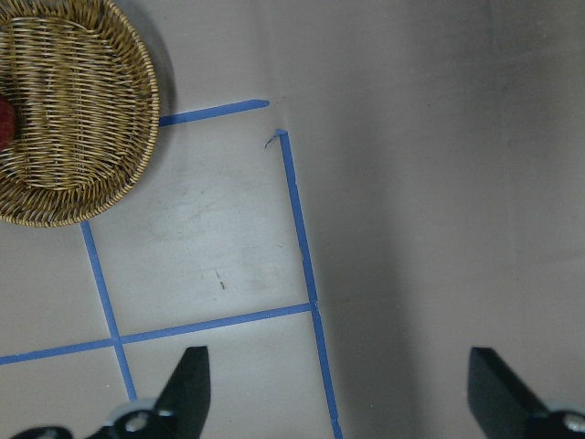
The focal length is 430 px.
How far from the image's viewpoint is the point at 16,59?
435 mm

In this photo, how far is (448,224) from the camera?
486 millimetres

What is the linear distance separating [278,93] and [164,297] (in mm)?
266

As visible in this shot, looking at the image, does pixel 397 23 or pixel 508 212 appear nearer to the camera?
pixel 397 23

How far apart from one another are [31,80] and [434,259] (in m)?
0.478

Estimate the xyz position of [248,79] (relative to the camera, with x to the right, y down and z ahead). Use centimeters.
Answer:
(-5.5, -14.7, 44.8)

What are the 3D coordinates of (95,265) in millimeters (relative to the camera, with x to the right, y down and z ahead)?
(-235, 53, 488)

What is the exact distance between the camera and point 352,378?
0.525 metres

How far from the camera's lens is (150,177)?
1.536 feet

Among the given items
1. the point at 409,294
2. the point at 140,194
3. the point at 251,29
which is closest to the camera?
the point at 251,29

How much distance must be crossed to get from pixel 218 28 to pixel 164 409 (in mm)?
409

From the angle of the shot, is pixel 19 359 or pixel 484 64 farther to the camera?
pixel 19 359

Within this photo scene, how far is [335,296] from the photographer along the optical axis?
1.649 feet

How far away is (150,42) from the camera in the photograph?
1.438 feet

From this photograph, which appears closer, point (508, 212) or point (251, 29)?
point (251, 29)

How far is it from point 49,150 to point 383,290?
0.402 metres

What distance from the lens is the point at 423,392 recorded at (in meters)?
0.532

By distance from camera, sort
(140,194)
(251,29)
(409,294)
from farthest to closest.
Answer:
(409,294) → (140,194) → (251,29)

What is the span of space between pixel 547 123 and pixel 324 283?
30.3cm

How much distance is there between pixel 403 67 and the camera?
44.8cm

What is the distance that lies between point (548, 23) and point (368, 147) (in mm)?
224

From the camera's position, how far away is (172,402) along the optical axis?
0.373 feet

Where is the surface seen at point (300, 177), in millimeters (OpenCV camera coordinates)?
(0, -46, 472)
